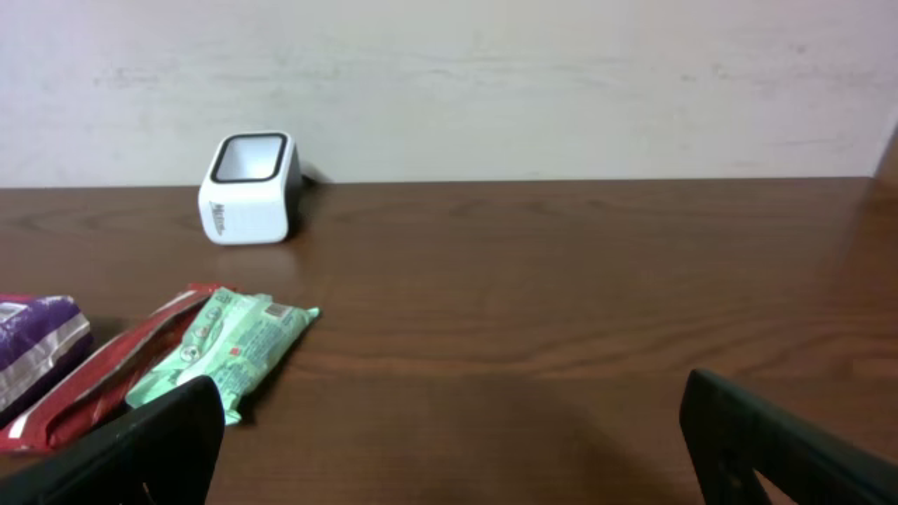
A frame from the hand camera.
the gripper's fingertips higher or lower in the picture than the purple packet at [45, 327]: lower
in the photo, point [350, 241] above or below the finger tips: above
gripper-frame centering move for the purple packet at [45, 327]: left: 27 cm, down: 11 cm
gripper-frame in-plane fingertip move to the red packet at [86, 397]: left: 22 cm, down: 12 cm
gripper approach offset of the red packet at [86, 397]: 14 cm
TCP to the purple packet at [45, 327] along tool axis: 19 cm
